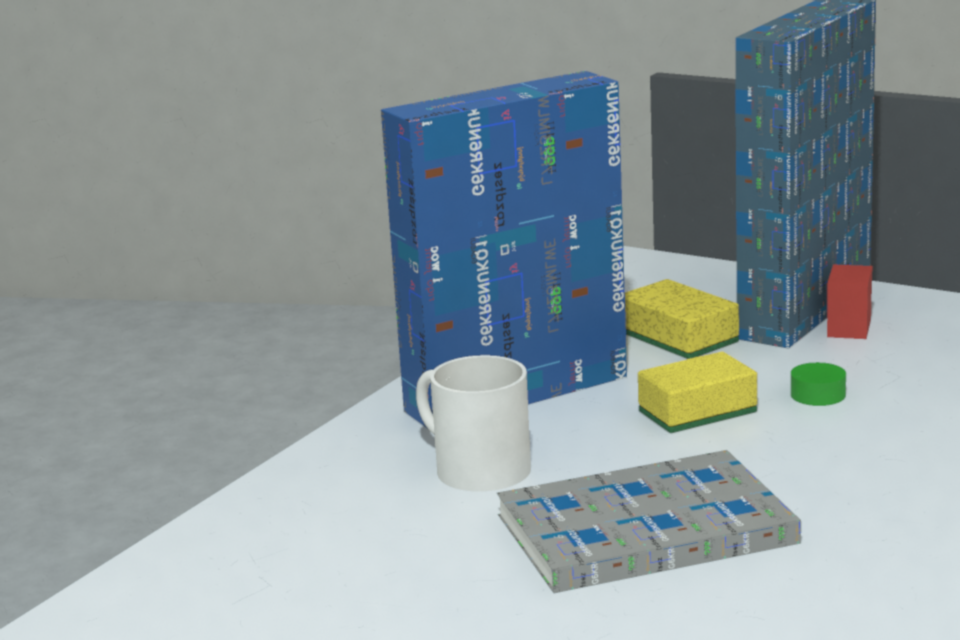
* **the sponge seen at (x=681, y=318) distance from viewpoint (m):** 1.76
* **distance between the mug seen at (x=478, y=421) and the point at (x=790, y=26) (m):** 0.52
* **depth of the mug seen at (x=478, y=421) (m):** 1.50
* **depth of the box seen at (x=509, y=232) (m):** 1.62
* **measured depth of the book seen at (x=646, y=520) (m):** 1.42
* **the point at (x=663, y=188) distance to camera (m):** 2.19
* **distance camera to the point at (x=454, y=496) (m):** 1.52
